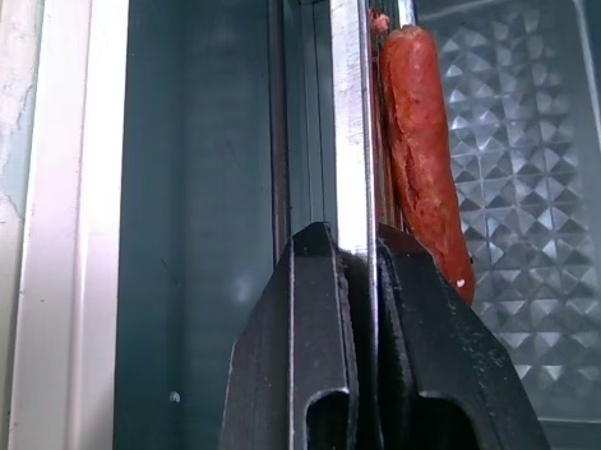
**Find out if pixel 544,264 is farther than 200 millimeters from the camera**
Yes

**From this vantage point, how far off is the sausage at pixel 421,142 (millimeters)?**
114 millimeters

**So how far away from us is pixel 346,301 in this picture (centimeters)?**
6.9 centimeters

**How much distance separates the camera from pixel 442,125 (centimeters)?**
11.7 centimeters

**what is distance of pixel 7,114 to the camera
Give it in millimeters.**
95 millimeters

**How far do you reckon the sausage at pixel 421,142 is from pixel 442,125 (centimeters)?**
0.8 centimeters

